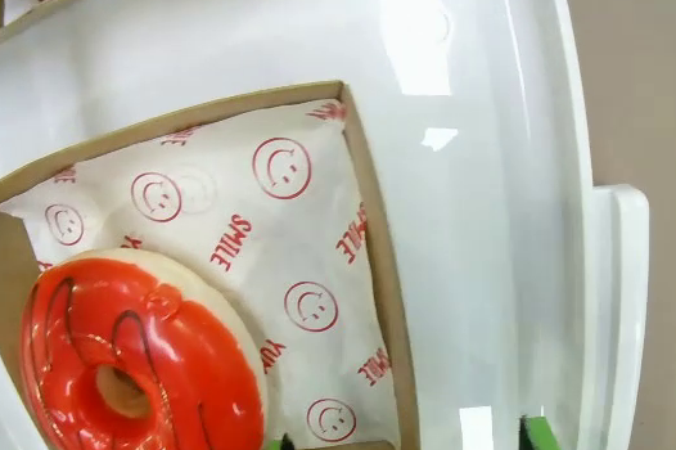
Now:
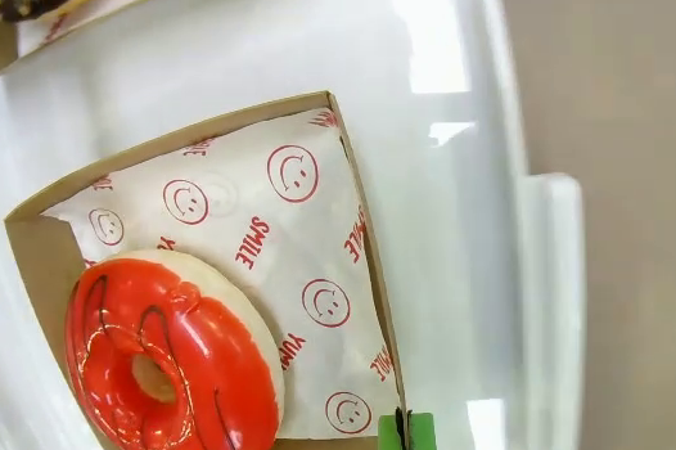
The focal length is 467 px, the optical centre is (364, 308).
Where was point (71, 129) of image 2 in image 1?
[58, 111]
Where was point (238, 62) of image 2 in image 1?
[257, 36]
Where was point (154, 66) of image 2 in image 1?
[157, 38]
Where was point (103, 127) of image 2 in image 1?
[94, 110]
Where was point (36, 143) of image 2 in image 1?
[19, 127]
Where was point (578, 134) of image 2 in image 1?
[638, 139]
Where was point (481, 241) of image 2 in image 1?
[531, 254]
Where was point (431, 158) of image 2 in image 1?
[480, 158]
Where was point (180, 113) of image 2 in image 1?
[185, 94]
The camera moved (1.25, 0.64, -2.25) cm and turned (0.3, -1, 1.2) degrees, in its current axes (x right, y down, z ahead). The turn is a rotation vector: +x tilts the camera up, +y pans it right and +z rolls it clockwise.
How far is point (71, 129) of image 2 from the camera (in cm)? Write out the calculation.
Match in image 1: (58, 111)
Lens distortion: too large to triangulate
Depth: about 15.0 cm
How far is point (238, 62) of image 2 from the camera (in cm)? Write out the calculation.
Match in image 1: (257, 36)
Lens distortion: too large to triangulate
Depth: about 13.9 cm
